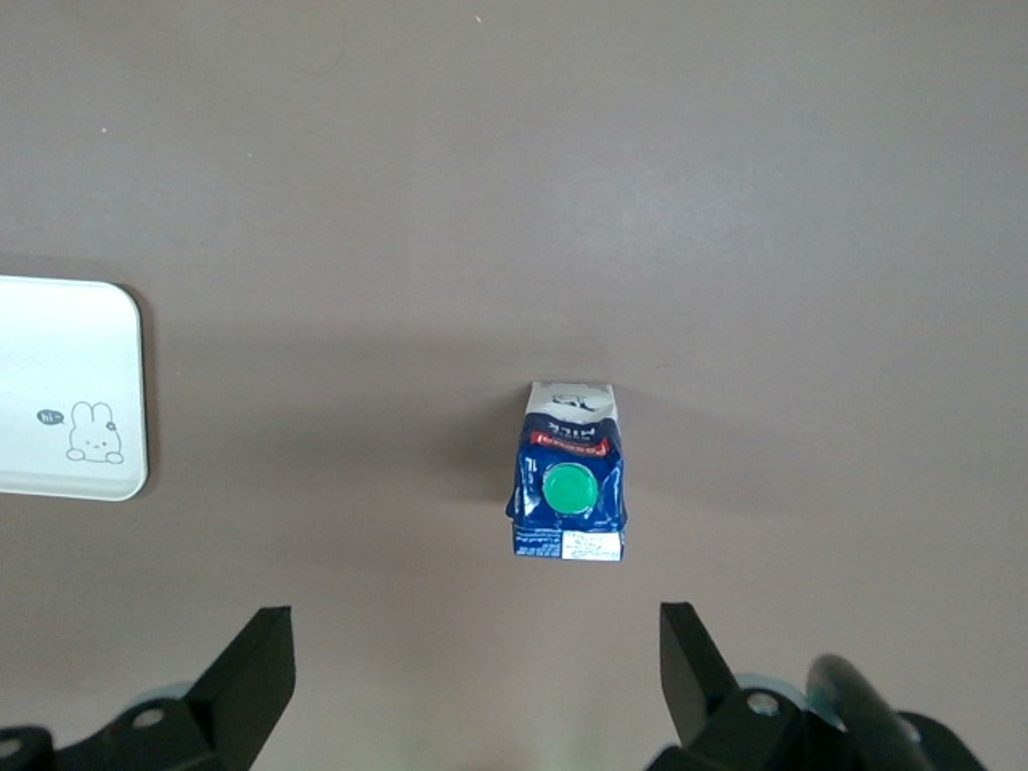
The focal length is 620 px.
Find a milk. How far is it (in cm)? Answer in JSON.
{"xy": [569, 476], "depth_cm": 39.4}
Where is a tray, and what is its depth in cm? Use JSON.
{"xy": [65, 389], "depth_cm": 61.3}
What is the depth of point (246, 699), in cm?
12.4
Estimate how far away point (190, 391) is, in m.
0.61
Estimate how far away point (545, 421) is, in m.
0.46
